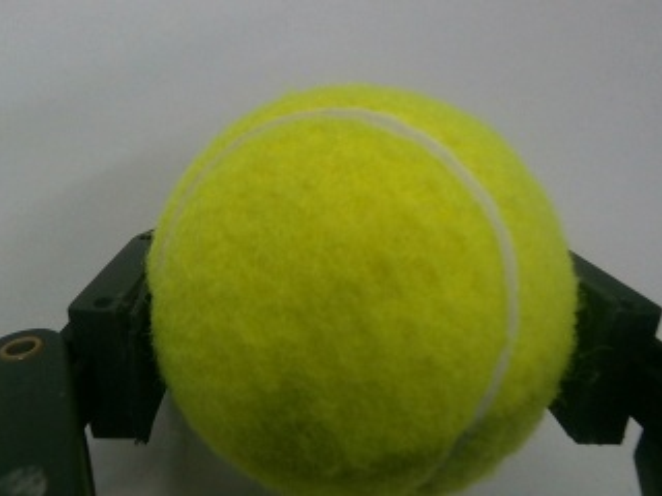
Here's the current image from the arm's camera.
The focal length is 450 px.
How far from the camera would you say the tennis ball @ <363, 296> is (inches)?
2.3

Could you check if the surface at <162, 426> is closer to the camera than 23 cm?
Yes.

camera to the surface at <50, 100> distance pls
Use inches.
4.7

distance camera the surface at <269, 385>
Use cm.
6.1

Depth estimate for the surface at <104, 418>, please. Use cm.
7.1

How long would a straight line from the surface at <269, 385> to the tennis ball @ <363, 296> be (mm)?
18

